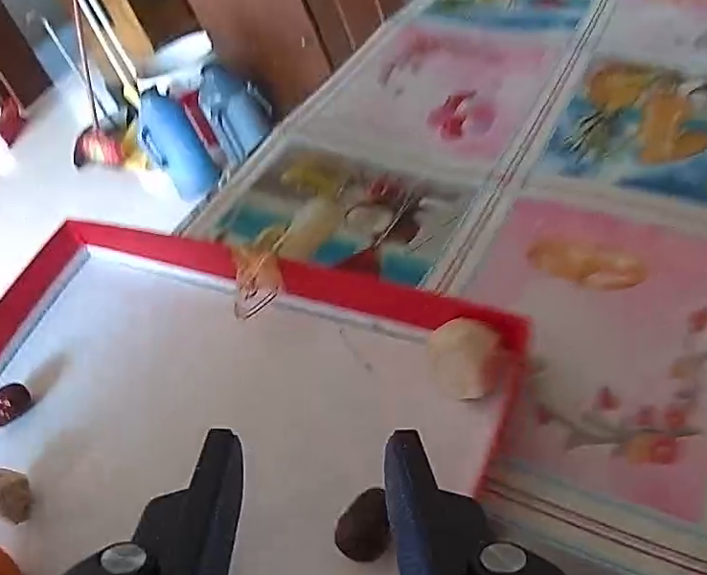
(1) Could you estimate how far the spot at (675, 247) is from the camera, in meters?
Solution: 0.235 meters
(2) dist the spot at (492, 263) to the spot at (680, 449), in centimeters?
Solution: 11.9 centimeters
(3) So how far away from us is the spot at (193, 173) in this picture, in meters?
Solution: 1.692 meters
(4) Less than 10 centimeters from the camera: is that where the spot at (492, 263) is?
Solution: No
